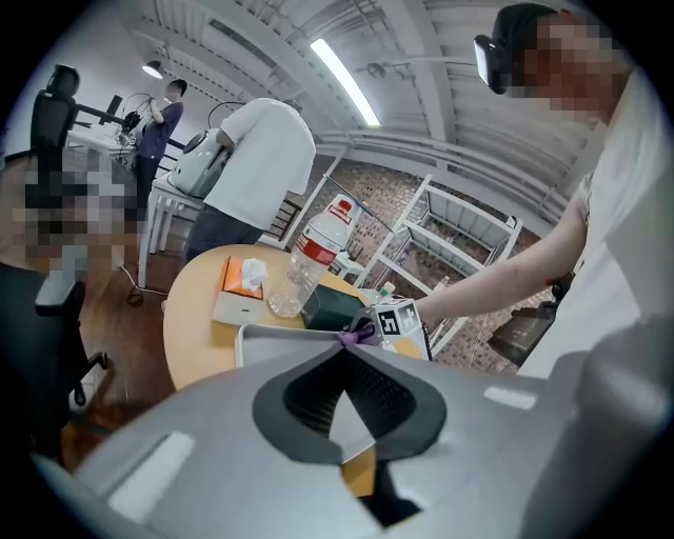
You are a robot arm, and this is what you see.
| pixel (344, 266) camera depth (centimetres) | 166.2 |
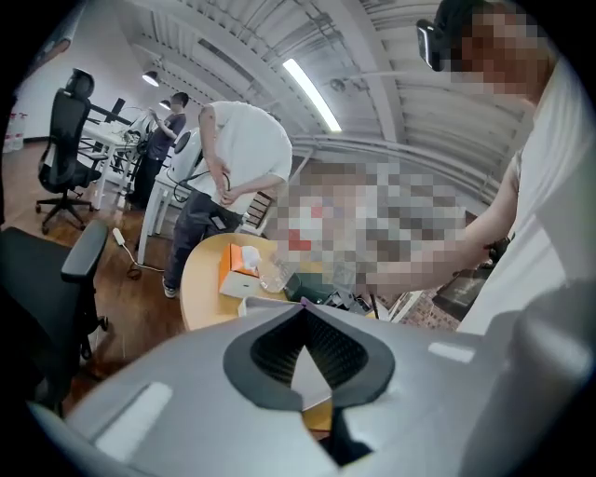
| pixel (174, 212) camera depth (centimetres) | 189.0 |
